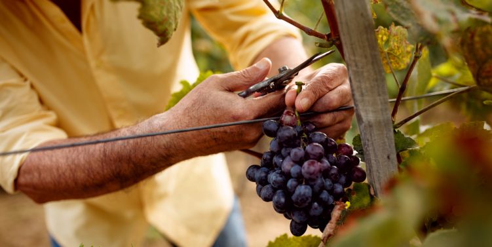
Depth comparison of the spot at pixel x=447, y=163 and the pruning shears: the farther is the pruning shears.
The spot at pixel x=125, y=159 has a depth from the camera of 1041 mm.
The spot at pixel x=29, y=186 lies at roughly 1150 mm from the camera.
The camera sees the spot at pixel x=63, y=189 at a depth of 1136 mm.
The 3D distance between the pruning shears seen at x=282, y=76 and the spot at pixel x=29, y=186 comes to 557 mm.
